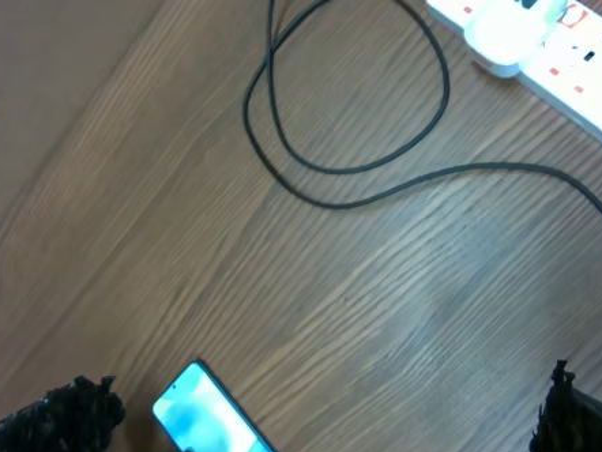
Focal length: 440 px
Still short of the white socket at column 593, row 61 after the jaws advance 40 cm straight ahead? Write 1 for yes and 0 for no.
0
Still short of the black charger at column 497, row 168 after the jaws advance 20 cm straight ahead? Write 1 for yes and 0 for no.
1
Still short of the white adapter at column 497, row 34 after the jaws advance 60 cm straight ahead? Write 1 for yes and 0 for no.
0
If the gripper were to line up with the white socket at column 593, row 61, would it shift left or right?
Should be right.
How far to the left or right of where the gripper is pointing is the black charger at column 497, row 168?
From here, 14 cm to the right.
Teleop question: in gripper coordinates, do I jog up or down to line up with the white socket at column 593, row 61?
For pointing at the white socket at column 593, row 61, the required vertical shift in the gripper's own frame is up.
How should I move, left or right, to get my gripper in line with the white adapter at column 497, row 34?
The white adapter at column 497, row 34? right.
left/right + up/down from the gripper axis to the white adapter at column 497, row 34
It's 12 cm to the right and 8 cm up in the gripper's frame.
